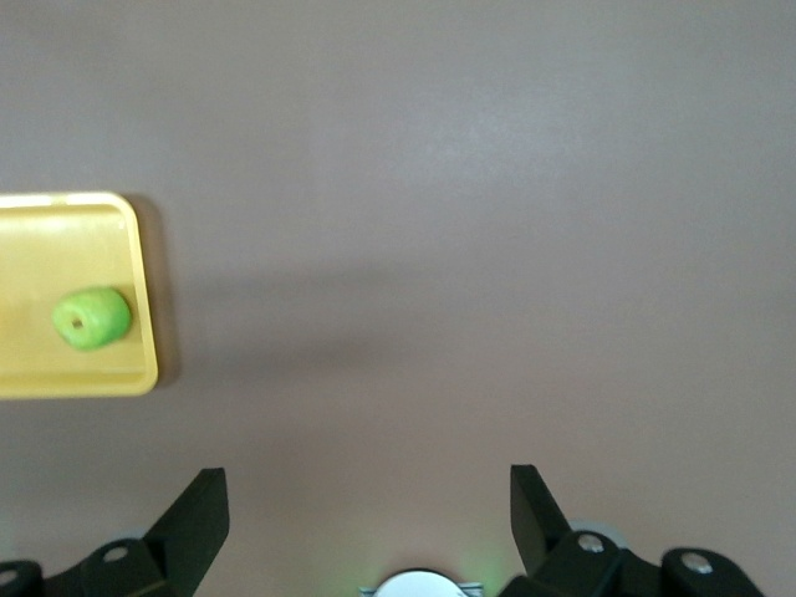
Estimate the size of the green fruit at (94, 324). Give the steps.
Actual size ≈ 7.2 cm
Opposite edges: (78, 291), (105, 344)
Apparent size = √((105 - 78)² + (344 - 291)²) = 59 px
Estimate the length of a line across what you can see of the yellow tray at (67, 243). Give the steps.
Actual size ≈ 26.3 cm
Opposite edges: (78, 193), (78, 396)
Apparent size = 396 - 193 = 203 px
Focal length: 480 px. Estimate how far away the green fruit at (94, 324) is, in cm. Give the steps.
Depth = focal length × actual size / apparent size = 480 × 7.2 / 59 = 58.6 cm
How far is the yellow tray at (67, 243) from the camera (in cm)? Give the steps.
Depth = focal length × actual size / apparent size = 480 × 26.3 / 203 = 62.2 cm
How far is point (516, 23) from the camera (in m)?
0.557
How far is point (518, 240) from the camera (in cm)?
61.0
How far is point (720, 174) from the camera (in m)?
0.587
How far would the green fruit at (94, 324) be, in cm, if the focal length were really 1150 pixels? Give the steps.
Depth = focal length × actual size / apparent size = 1150 × 7.2 / 59 = 140.3 cm
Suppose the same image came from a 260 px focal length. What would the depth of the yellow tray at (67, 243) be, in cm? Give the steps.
Depth = focal length × actual size / apparent size = 260 × 26.3 / 203 = 33.7 cm
